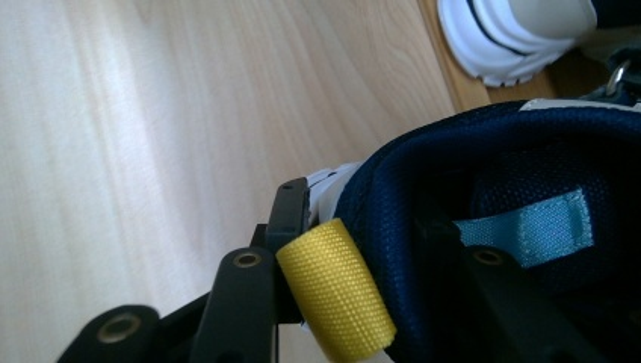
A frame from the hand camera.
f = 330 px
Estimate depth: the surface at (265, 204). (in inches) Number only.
7.7
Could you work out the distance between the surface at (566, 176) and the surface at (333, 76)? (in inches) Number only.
6.2
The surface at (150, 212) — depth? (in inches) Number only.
7.3
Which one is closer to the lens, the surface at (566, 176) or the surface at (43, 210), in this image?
surface at (566, 176)
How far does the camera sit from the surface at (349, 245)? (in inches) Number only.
2.9
